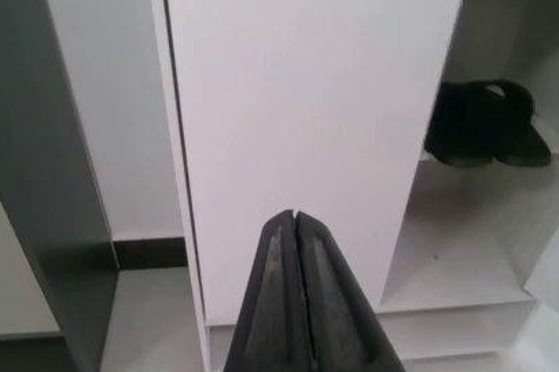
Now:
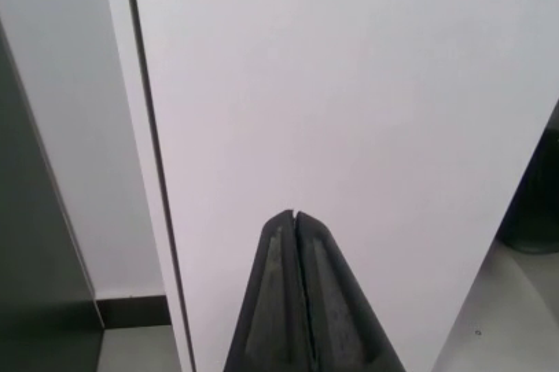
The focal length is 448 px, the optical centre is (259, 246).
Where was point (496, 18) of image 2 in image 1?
out of view
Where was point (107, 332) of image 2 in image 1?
[122, 273]
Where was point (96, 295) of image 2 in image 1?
[113, 237]
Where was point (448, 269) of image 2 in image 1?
[391, 172]
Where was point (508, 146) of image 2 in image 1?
[424, 67]
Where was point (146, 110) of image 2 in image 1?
[165, 34]
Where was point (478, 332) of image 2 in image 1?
[436, 257]
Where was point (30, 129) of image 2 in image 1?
[65, 84]
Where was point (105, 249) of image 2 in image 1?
[121, 194]
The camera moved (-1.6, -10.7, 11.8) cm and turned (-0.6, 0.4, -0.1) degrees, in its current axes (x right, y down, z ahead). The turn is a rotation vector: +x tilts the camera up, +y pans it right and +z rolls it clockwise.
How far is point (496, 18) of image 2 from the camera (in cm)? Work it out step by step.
Match in image 1: out of view, so can't triangulate
Depth by eye ≈ 25.1 cm
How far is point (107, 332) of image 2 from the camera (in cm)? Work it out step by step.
Match in image 1: (122, 273)
Lens distortion: small
Corrected for the turn = (122, 273) rotated by (0.6, -0.4, 0.1) degrees = (119, 268)
Parallax in y = 268 - 332 = -64 px
Pixels from centre = 268 - 246 = 22 px
Depth = (focal length × move down - pixels from centre × move ahead) / parallax = (448 × (-10.7) - 22 × 11.8) / (-64) = (-4793.6 - 259.6) / (-64) = -5053.2 / (-64) = 79.0 cm
